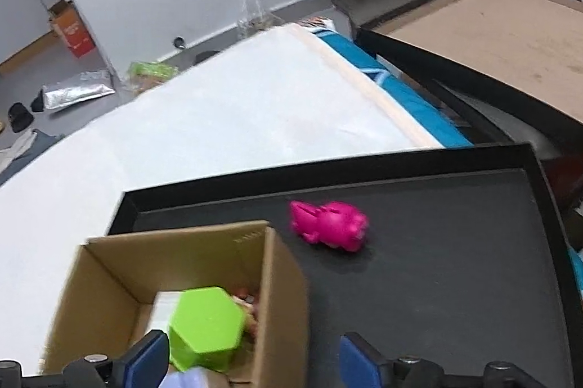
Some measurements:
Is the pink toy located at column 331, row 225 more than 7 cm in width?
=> No.
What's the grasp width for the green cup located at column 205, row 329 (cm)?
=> 5.4 cm.
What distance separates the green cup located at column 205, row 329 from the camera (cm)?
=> 27.2 cm.
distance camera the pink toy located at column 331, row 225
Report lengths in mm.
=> 324 mm.
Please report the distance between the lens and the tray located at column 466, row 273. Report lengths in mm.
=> 300 mm.
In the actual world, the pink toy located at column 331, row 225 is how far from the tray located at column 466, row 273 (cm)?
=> 11.6 cm.
